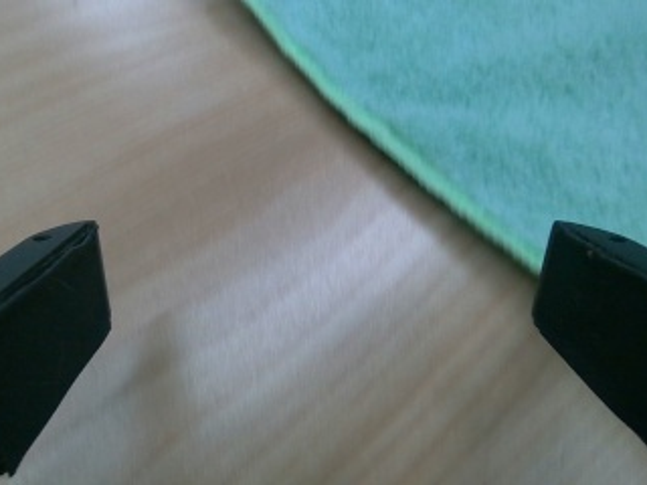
quick q: the point at (445, 287) under 10 inches from the cam? True or false? True
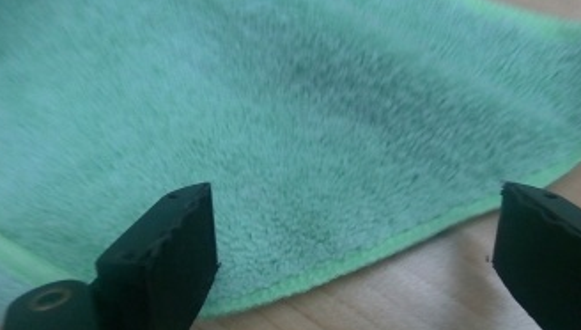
quick q: the point at (186, 243) under 7.2 inches from the cam? True or false? True
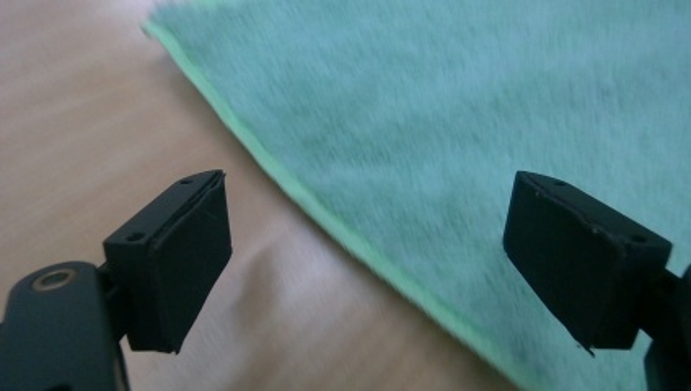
quick q: the point at (207, 336) under 2 inches from the cam? True or false? False
